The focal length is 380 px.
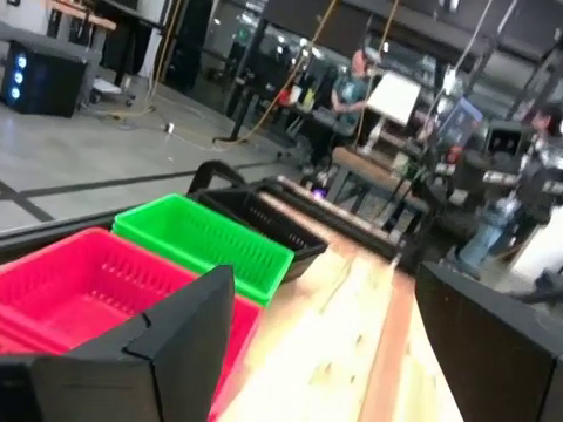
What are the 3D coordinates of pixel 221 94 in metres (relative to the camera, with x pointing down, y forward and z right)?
(-1.506, 4.935, -0.777)

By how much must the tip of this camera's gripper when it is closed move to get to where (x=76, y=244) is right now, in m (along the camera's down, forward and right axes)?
(0.005, 0.176, -0.165)

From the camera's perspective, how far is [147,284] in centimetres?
30.1

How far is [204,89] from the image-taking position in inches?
196.60

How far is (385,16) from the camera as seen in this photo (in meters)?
4.280

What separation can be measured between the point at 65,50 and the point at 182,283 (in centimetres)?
349.4

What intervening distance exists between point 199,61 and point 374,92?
3448 mm

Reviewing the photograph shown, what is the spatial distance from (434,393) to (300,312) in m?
0.171

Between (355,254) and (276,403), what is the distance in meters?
0.437

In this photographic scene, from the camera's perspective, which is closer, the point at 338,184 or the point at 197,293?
the point at 197,293

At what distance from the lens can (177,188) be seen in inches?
114.76

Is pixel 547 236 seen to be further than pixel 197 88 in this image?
No

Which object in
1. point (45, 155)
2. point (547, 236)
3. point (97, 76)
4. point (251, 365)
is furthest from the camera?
point (97, 76)

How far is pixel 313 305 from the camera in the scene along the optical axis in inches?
18.88

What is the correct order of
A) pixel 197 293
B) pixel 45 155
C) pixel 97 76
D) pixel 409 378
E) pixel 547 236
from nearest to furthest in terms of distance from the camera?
pixel 197 293
pixel 409 378
pixel 45 155
pixel 547 236
pixel 97 76

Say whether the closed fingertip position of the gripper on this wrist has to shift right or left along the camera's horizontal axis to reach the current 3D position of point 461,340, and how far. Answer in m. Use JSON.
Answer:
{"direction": "right", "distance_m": 0.026}

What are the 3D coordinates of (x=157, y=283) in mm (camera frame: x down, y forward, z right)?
(57, 300, -97)

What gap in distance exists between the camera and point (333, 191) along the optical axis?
88.55 inches

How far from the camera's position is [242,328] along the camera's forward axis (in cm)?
28.7

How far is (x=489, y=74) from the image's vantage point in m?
4.078

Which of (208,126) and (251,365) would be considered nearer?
(251,365)

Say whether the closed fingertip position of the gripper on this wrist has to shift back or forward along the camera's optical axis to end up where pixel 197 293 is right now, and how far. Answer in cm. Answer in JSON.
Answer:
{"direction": "back", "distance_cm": 2.5}

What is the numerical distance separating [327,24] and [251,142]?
1.705 metres

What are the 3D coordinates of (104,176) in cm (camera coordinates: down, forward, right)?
(-23.3, 258.9, -119.3)

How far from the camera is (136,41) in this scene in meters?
4.039

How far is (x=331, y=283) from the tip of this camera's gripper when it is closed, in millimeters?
462

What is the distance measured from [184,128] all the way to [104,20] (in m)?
1.445
